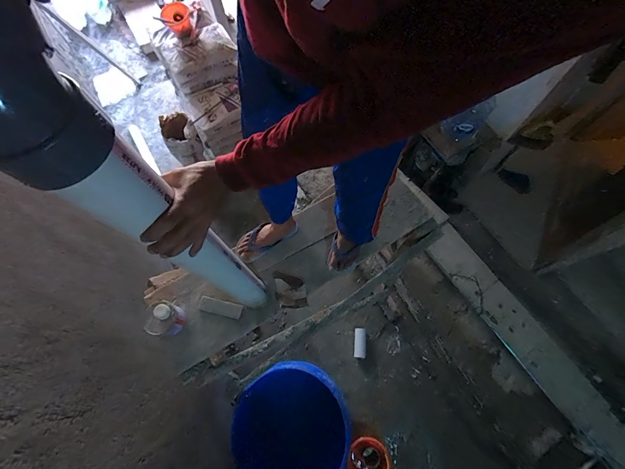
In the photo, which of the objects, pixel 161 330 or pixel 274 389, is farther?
pixel 274 389

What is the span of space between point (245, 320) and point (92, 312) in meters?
0.674

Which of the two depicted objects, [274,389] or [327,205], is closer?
[327,205]

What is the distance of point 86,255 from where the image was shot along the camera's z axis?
1.330 meters

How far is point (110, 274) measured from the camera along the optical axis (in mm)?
1390

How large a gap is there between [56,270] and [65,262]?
2.49 inches

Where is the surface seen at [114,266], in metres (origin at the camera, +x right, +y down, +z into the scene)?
(-0.930, 0.151, 1.423)

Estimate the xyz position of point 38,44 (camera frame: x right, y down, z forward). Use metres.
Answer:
(-0.209, -0.145, 0.231)

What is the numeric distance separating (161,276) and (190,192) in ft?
2.757

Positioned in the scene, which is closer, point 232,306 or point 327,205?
point 232,306

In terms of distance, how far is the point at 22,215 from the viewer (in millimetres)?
1114

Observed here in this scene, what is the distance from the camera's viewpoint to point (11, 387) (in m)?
0.786

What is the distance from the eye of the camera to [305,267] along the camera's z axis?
113.7 centimetres

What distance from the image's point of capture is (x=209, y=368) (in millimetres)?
1006

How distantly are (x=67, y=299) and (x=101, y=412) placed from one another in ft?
1.428

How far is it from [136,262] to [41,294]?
49.1cm

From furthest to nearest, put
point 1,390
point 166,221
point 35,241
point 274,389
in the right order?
point 274,389
point 35,241
point 1,390
point 166,221

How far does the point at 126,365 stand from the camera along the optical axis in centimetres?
119.9

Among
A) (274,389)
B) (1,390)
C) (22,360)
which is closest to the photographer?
(1,390)

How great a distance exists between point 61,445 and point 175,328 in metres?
0.396

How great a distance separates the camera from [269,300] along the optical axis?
109.1cm

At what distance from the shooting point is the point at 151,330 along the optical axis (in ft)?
3.195

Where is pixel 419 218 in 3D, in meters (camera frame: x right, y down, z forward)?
(0.428, -0.066, 1.214)
